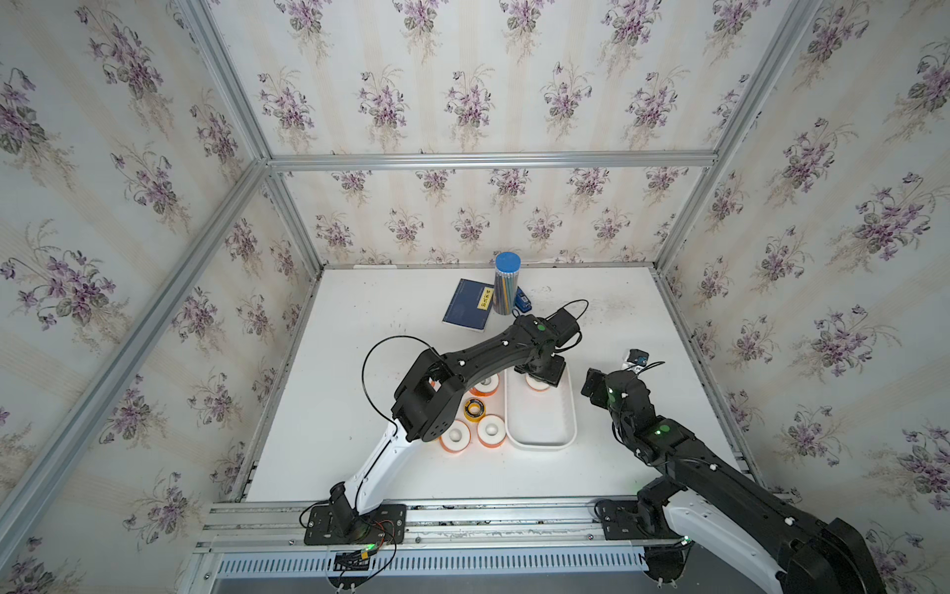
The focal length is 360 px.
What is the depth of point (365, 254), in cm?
123.4
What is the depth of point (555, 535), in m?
0.741
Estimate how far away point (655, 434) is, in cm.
61.0
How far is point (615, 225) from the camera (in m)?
1.173
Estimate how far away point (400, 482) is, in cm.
85.5
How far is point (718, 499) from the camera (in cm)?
51.5
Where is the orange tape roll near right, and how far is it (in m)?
(491, 427), 0.875 m
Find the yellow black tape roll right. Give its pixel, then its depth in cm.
(474, 410), 89.9 cm
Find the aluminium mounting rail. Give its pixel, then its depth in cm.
(527, 525), 75.5 cm
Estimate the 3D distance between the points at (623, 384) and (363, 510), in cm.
50.4
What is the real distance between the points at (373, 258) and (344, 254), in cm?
9.7
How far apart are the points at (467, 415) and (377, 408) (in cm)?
39.1
